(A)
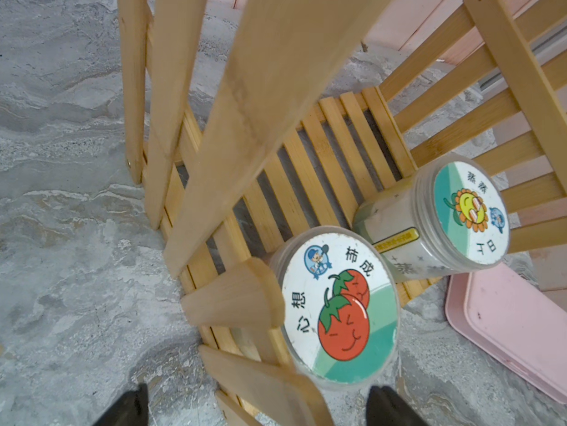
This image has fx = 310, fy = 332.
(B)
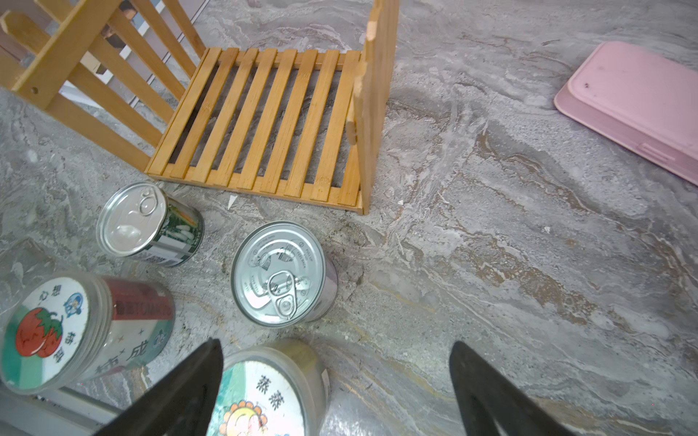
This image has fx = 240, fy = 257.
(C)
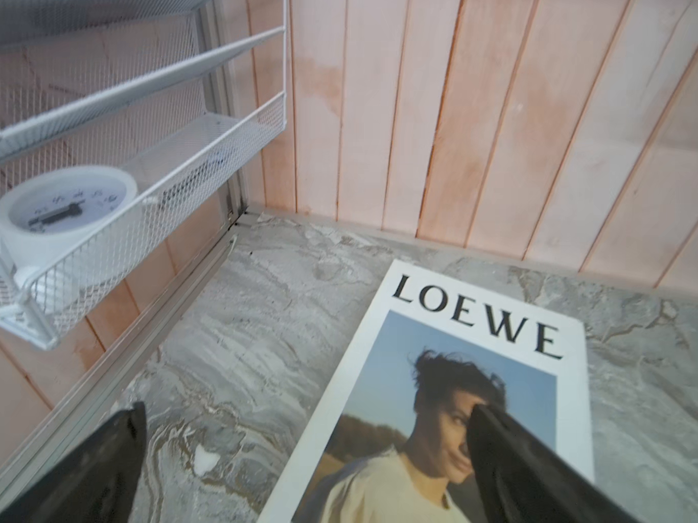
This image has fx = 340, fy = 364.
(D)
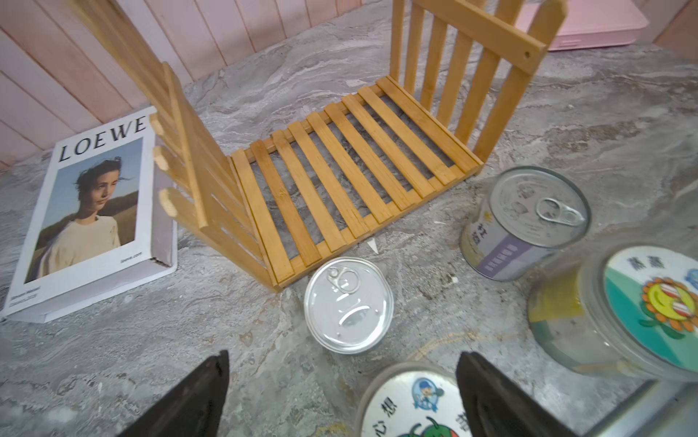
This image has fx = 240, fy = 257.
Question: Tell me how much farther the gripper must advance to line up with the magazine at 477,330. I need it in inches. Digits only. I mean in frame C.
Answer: 6.4

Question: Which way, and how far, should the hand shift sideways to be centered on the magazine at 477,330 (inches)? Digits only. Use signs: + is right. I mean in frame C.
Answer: 5.8

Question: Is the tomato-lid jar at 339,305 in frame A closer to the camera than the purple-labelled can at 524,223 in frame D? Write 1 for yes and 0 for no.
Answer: 1

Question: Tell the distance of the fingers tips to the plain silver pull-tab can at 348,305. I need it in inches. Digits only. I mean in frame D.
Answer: 4.4

